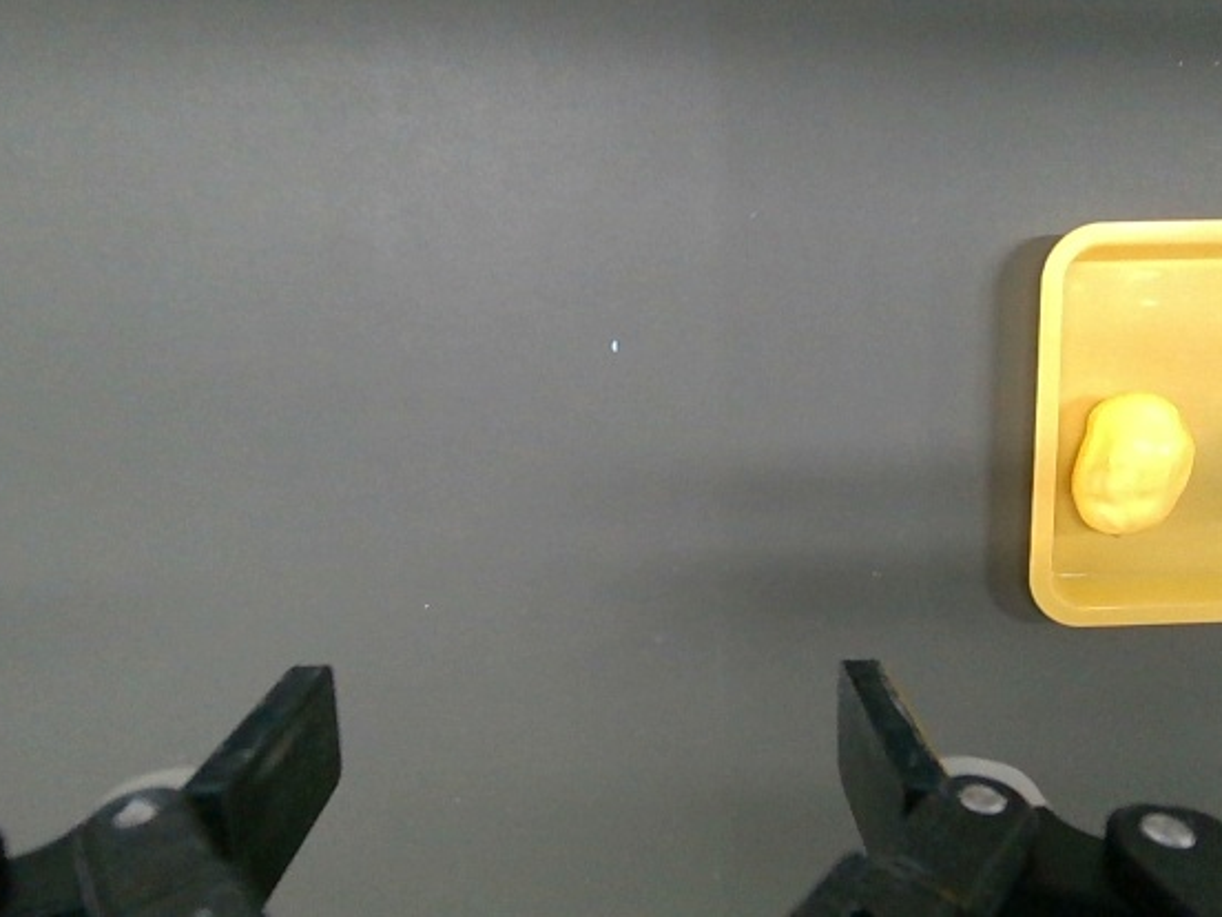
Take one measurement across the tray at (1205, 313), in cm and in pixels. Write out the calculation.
Real size ≈ 26.2 cm
Edge pixels: (1187, 222), (1187, 621)
Apparent size = 621 - 222 = 399 px
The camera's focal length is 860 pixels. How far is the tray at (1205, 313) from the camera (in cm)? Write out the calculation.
Depth = focal length · real size / apparent size = 860 · 26.2 / 399 = 56.5 cm
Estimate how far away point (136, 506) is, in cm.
56.8
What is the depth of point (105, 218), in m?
0.542
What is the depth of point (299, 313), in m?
0.552
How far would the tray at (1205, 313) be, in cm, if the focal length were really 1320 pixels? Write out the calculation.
Depth = focal length · real size / apparent size = 1320 · 26.2 / 399 = 86.7 cm
